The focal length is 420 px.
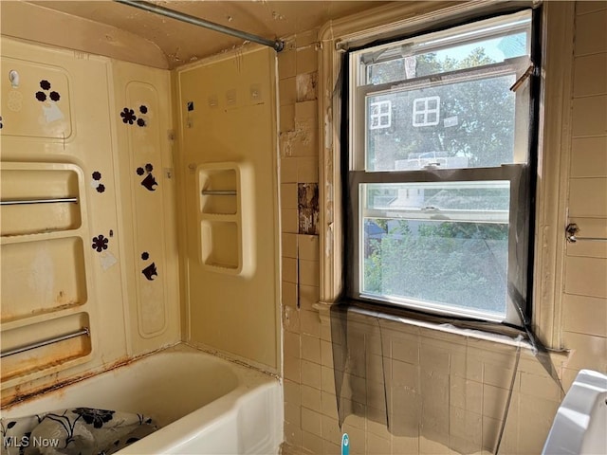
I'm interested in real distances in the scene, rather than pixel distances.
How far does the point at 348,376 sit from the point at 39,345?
1.41 meters

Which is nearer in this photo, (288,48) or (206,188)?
(288,48)

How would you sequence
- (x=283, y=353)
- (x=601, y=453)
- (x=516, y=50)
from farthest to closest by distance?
(x=283, y=353) → (x=516, y=50) → (x=601, y=453)

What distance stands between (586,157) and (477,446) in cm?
104

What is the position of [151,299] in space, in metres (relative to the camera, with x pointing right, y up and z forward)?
(-0.86, -0.40, 2.37)

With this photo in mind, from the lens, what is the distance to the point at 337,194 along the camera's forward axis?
5.88 ft

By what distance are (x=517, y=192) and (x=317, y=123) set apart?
2.74 ft

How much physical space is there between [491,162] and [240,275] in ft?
4.07

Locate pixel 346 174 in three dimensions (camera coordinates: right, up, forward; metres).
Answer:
(0.19, 0.23, 1.81)

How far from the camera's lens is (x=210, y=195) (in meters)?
2.24

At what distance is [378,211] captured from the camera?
5.78 feet

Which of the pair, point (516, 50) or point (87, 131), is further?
point (87, 131)

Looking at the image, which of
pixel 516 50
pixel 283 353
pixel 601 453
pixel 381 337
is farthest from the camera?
pixel 283 353

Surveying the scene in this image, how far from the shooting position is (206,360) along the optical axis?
7.47 feet

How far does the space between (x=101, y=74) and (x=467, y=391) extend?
84.9 inches

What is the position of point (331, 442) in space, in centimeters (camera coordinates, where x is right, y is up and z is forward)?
(13, -97, 190)

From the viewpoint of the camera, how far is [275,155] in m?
1.95

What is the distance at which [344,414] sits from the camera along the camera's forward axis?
183cm

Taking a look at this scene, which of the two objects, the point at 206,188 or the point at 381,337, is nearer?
the point at 381,337

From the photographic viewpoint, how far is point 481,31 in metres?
1.46

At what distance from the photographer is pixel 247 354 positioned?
216cm

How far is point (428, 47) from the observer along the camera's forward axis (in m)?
1.58

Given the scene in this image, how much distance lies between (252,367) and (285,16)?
163 cm
